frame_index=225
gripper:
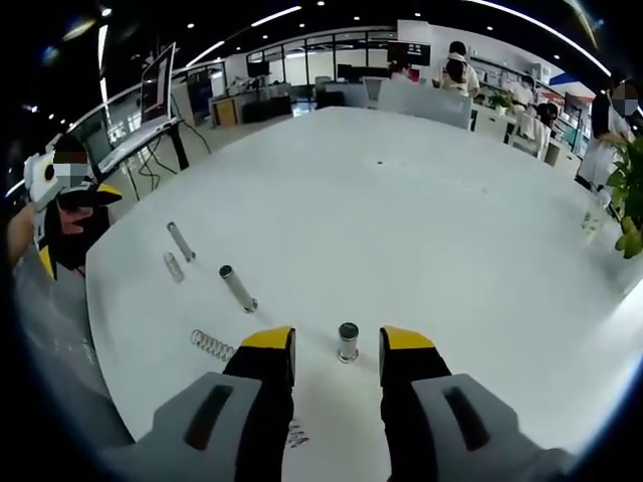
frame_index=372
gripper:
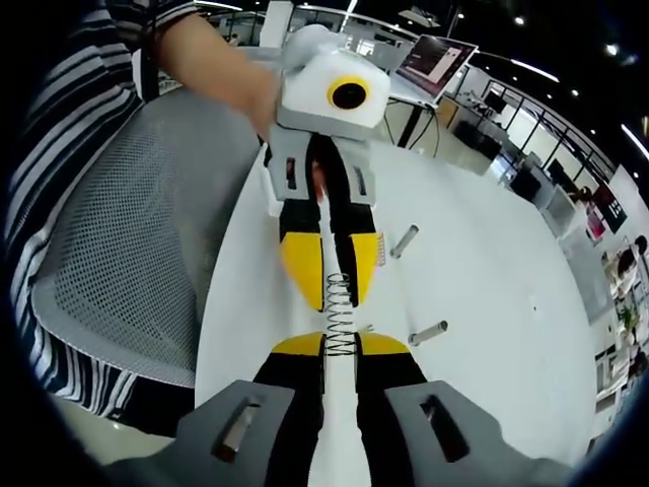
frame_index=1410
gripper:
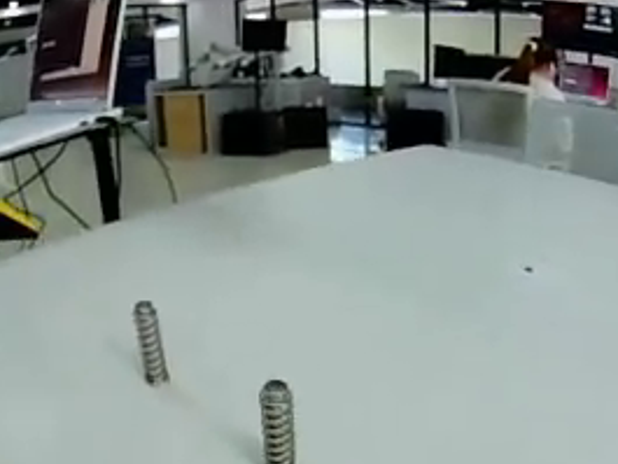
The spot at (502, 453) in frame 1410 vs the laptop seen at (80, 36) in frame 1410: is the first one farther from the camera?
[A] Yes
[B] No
B
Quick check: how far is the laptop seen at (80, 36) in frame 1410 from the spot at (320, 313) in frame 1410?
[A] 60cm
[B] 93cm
A
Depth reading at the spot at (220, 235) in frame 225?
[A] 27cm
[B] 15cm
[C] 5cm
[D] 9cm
A
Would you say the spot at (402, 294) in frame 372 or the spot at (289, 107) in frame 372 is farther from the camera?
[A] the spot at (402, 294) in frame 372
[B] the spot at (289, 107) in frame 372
A
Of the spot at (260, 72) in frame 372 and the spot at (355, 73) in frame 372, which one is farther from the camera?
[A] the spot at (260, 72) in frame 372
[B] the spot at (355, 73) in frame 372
A
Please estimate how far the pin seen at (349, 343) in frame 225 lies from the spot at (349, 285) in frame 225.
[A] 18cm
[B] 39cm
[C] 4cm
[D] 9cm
D
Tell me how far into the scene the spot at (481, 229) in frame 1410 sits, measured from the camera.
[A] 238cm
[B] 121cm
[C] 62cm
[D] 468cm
C
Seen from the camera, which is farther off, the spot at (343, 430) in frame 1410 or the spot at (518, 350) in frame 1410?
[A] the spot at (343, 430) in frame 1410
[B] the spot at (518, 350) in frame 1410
B
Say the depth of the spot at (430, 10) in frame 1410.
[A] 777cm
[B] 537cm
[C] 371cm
B
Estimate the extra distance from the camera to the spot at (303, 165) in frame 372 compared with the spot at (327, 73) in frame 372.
4cm.
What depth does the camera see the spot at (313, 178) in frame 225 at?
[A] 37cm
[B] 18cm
A
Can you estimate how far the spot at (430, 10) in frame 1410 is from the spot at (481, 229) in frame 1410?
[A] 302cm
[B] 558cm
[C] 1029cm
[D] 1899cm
B
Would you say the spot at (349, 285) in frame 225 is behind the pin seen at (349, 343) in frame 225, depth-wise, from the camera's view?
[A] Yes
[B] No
A
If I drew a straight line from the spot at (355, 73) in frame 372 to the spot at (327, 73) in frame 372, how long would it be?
2cm.
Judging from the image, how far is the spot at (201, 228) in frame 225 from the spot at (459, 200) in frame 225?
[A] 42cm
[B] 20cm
A
